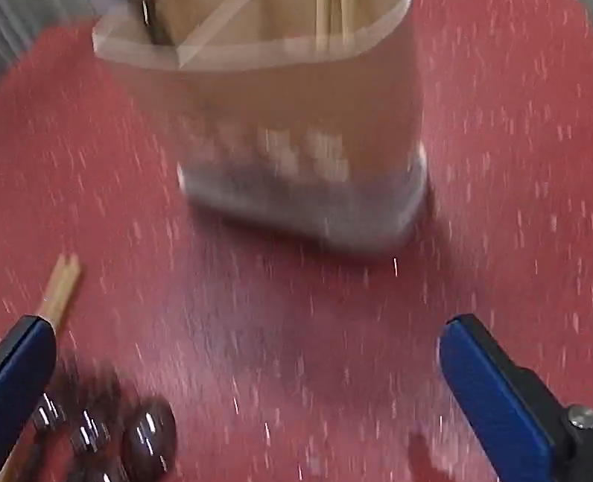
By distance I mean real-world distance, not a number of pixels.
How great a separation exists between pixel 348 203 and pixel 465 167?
0.299 ft

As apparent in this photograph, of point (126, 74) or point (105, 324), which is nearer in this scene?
point (126, 74)

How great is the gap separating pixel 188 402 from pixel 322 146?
141 millimetres

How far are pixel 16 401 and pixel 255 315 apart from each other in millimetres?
163

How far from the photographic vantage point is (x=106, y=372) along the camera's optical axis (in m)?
0.236

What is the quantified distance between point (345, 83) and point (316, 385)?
0.136 metres

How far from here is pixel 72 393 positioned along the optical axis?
22.7cm

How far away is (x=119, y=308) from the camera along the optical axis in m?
0.263

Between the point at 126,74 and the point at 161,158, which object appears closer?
the point at 126,74

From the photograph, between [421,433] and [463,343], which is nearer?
[463,343]

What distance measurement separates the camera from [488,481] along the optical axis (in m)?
0.164

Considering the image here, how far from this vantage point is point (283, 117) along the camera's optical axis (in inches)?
6.98

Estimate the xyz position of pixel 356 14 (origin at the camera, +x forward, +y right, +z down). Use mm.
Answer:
(191, 30, -103)

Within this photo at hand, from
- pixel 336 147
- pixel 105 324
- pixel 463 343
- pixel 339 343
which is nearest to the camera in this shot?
pixel 463 343

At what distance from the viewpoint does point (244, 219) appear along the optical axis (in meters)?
0.278

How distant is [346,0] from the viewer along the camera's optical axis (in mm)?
186

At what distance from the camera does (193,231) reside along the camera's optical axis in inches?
11.22

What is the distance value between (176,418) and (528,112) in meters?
0.280

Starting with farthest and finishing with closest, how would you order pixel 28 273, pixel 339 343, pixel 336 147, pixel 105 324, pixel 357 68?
pixel 28 273 → pixel 105 324 → pixel 339 343 → pixel 336 147 → pixel 357 68

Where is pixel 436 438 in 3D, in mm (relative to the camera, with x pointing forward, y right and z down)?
(181, 62, 87)

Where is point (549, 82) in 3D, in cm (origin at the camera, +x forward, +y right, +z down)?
(27.9, 18.5, -10.6)

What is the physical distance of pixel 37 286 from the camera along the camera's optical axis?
0.954 ft

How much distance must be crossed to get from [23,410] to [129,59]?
157 millimetres
